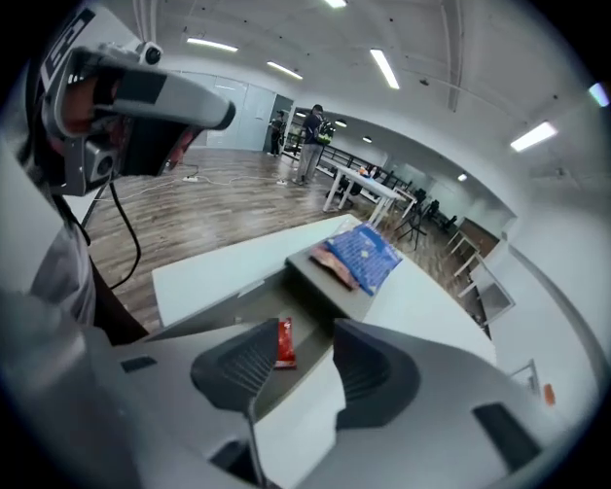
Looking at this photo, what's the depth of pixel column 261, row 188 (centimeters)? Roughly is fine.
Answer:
Relative to the camera, pixel column 261, row 188 sits at a depth of 235 centimeters.
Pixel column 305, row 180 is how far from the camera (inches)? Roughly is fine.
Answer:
The camera sees pixel column 305, row 180 at a depth of 120 inches.
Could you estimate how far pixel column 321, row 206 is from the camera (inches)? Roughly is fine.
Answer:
The depth of pixel column 321, row 206 is 98 inches.
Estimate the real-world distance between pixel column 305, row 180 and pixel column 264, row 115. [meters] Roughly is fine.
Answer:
The vector from pixel column 305, row 180 to pixel column 264, row 115 has a length of 3.67 meters.
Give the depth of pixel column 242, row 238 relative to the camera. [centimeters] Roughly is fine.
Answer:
Pixel column 242, row 238 appears at a camera distance of 136 centimeters.
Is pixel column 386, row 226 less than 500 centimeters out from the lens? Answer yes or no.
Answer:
Yes.
